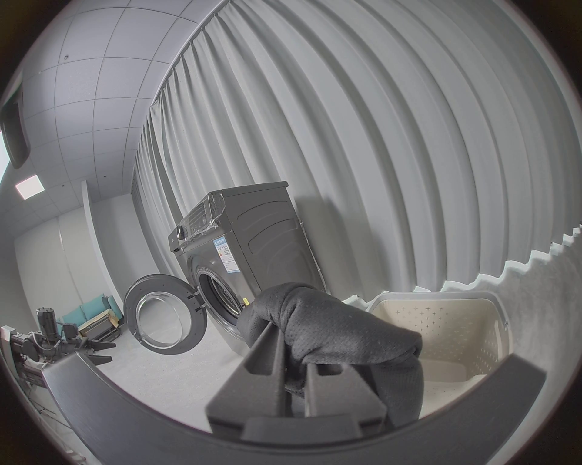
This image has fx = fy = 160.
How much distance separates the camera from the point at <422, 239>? ~66.7 centimetres
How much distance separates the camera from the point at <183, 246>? ~61.3 centimetres
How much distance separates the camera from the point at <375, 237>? ~83.4 centimetres
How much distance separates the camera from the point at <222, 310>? ~74.0 centimetres
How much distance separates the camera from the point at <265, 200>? ~58.9 centimetres
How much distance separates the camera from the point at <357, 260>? ~83.7 centimetres
